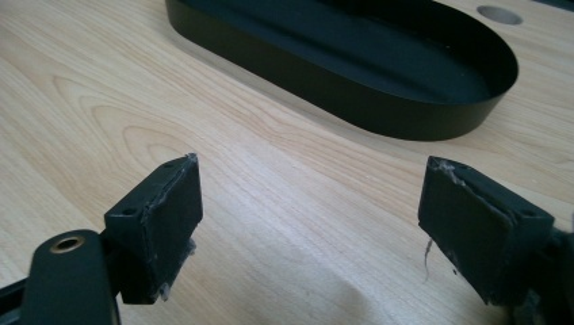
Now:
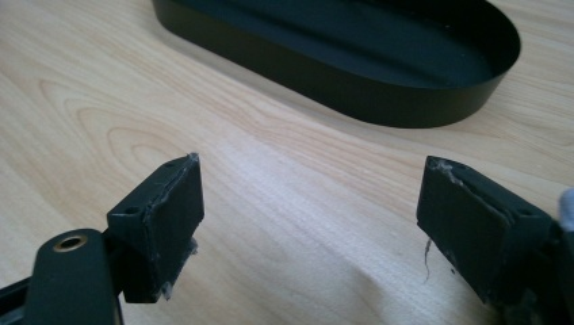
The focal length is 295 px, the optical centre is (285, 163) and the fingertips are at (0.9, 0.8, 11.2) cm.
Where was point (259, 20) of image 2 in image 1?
[270, 31]
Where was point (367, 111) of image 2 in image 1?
[375, 123]
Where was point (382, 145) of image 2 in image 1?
[390, 155]
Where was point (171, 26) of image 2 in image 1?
[184, 31]
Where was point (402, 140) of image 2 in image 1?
[409, 151]
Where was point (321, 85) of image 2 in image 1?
[333, 96]
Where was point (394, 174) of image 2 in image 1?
[402, 182]
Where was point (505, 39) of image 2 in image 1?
[503, 63]
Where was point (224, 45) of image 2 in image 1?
[238, 52]
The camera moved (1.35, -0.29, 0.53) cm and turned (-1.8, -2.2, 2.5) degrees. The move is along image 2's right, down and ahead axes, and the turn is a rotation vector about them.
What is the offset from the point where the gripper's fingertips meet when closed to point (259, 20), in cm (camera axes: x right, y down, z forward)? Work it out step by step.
In image 1: (270, 31)
Lens distortion: small
Without the rotation = (270, 31) rotated by (1.8, 2.2, -2.5) degrees = (275, 20)
Parallax in x = 275 - 259 = 16 px
Pixels from centre = 275 - 285 = -10 px
Depth = (focal length * move right - pixels from centre * move ahead) / parallax = (295 * 1.35 - (-10) * 0.53) / 16 = (398.25 - (-5.3)) / 16 = 403.55 / 16 = 25.2 cm
Right of the camera = (x - centre x) * depth / focal length = (259 - 285) * 25.2 / 295 = -2.2 cm
Down from the camera = (y - centre y) * depth / focal length = (20 - 163) * 25.2 / 295 = -12.2 cm
Offset = (right, down, depth) - fingertips = (-2.2, -12.2, 25.2) - (0.9, 0.8, 11.2) = (-3.1, -13.0, 14.0) cm
Would the fingertips close on that exact spot? no
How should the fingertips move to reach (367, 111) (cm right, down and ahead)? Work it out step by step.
In image 1: (375, 123)
Lens distortion: small
Without the rotation = (375, 123) rotated by (1.8, 2.2, -2.5) degrees = (386, 109)
Parallax in x = 386 - 367 = 19 px
Pixels from centre = 386 - 285 = 101 px
Depth = (focal length * move right - pixels from centre * move ahead) / parallax = (295 * 1.35 - 101 * 0.53) / 19 = (398.25 - 53.53) / 19 = 344.72 / 19 = 18.1 cm
Right of the camera = (x - centre x) * depth / focal length = (367 - 285) * 18.1 / 295 = 5.0 cm
Down from the camera = (y - centre y) * depth / focal length = (111 - 163) * 18.1 / 295 = -3.2 cm
Offset = (right, down, depth) - fingertips = (5.0, -3.2, 18.1) - (0.9, 0.8, 11.2) = (4.1, -4.0, 6.9) cm
Would the fingertips close on that exact spot? no
